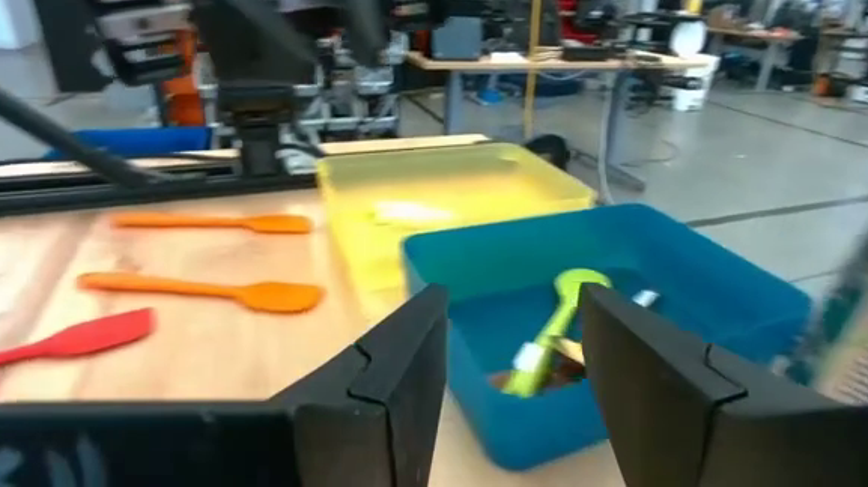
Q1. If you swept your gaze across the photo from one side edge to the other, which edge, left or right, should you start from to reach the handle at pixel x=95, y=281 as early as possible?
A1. left

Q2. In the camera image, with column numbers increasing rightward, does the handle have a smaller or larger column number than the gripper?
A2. smaller

